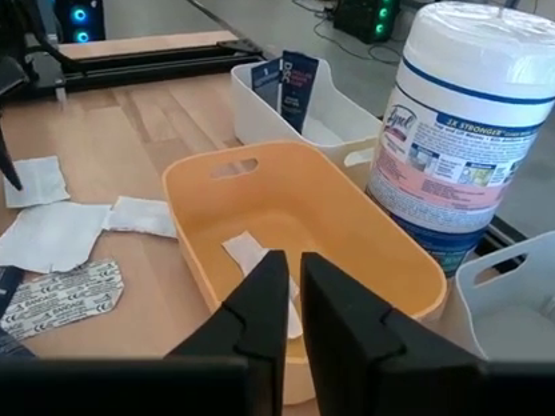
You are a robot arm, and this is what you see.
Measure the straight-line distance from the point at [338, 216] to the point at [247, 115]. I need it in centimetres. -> 18.3 cm
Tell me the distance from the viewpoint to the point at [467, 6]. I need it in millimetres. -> 313 mm
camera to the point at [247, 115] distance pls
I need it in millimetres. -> 491 mm
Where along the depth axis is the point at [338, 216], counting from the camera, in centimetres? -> 37.5 cm
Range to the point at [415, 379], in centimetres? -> 5.2 cm
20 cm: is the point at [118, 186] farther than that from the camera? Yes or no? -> yes
